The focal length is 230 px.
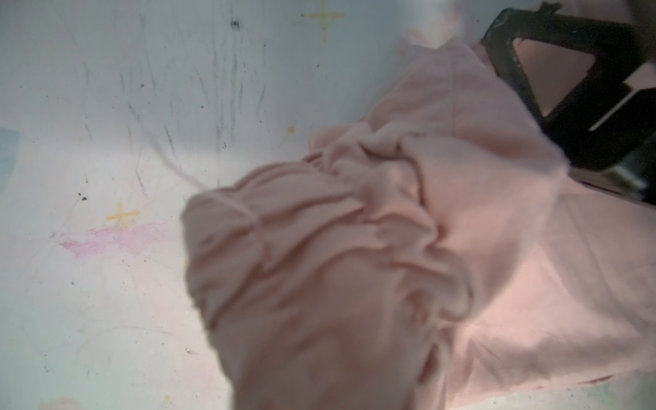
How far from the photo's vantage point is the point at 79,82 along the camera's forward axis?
0.153 m

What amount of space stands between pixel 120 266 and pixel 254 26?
0.191 m

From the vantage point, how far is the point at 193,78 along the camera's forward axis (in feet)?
0.521

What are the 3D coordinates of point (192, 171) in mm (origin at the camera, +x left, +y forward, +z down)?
(94, 169, -34)

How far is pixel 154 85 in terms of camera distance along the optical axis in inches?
6.21

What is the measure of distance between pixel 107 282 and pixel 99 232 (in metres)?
0.036

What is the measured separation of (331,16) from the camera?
6.30 inches

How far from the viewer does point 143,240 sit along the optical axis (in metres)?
0.174

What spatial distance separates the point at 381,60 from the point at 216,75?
11.8 cm

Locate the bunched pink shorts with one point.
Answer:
[354, 248]

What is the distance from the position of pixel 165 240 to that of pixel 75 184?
0.227 feet

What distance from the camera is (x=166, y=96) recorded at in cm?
15.9

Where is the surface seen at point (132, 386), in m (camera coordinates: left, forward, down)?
(0.159, 0.193, 0.131)

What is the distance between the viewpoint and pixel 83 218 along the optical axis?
0.550 ft

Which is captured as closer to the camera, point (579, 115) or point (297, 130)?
point (579, 115)

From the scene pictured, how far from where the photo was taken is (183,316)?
18.7 centimetres

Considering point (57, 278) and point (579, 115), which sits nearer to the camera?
point (579, 115)
